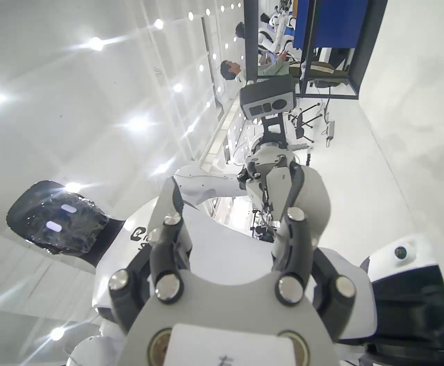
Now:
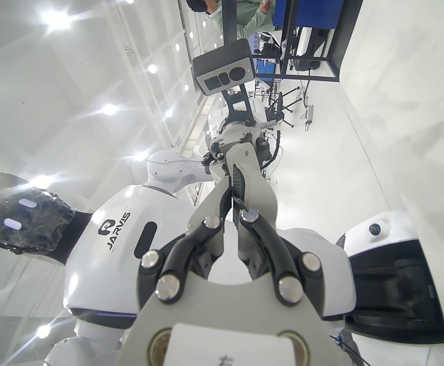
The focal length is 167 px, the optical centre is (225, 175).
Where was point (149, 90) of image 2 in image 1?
[173, 106]
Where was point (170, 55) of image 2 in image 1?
[194, 75]
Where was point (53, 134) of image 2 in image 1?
[86, 145]
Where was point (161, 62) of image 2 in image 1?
[186, 82]
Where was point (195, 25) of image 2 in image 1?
[218, 47]
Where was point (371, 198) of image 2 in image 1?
[398, 219]
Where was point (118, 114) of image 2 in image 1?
[145, 128]
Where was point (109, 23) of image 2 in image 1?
[141, 47]
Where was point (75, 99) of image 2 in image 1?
[107, 114]
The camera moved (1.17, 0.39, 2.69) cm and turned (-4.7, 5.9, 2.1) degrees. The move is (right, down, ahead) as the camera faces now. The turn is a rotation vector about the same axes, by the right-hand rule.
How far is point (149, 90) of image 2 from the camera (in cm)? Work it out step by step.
In image 1: (173, 106)
Lens distortion: small
With the camera's turn undone = (173, 106) rotated by (4.7, -5.9, -2.1) degrees = (148, 89)
Shift in x = 148 - 149 = -1 px, too small to triangulate
Depth by eye ≈ 422.9 cm
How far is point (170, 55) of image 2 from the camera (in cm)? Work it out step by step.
In image 1: (194, 75)
Lens distortion: too large to triangulate
Depth by eye ≈ 469.4 cm
